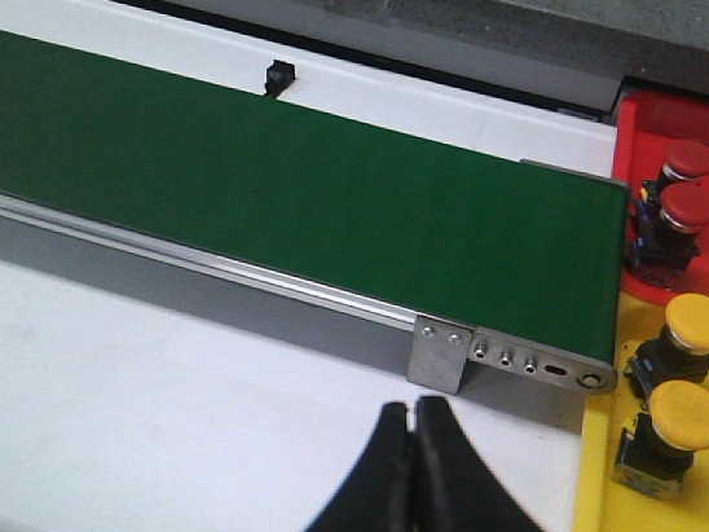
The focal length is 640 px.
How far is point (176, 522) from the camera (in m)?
0.341
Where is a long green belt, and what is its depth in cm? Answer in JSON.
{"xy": [437, 241], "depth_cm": 38.9}
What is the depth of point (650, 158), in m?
0.566
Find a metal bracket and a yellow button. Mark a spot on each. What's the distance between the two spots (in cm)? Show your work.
Metal bracket: at (441, 342), depth ≈ 36.2 cm
Yellow button: at (688, 416), depth ≈ 31.8 cm
Gap in the image plane ≈ 12.4 cm
Depth gap = 36.2 − 31.8 = 4.4 cm
Distance = √(gap in the image plane² + depth gap²) = √(12.4² + 4.4²) = 13.2 cm
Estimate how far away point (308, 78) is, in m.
0.604
